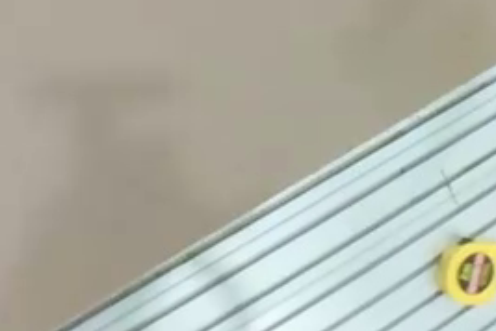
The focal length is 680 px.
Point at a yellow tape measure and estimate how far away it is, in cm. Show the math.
Pixel: (472, 270)
Edge pixels: (465, 306), (475, 238)
Size in the image = √((475 − 465)² + (306 − 238)²) = 69 px
Physical size ≈ 6.3 cm
Distance from the camera = focal length × physical size ÷ size in the image = 680 × 6.3 ÷ 69 = 62.1 cm
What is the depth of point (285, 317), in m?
0.576
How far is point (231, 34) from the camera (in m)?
0.393
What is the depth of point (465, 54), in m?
0.443
